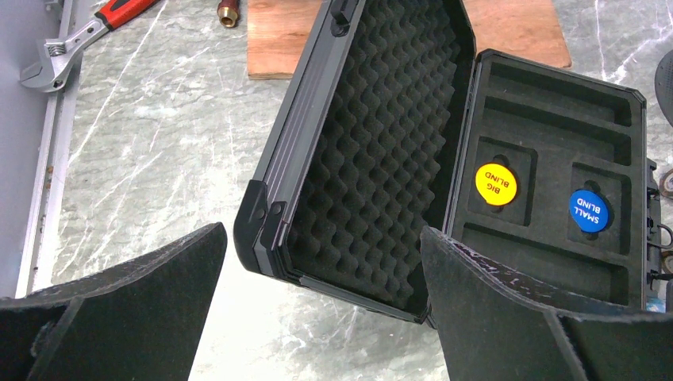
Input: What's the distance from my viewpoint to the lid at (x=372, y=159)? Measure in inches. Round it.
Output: Looks like 11 inches.
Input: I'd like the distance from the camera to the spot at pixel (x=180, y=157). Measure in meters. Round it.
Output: Roughly 0.40 meters from the viewpoint.
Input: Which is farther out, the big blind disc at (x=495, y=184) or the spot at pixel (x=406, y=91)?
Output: Looks like the big blind disc at (x=495, y=184).
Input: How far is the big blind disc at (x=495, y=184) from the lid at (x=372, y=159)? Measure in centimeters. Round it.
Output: It's about 18 centimeters.
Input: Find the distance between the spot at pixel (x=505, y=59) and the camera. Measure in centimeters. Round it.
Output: It's 41 centimeters away.
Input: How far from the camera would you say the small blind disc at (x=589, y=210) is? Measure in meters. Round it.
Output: I'd estimate 0.38 meters.
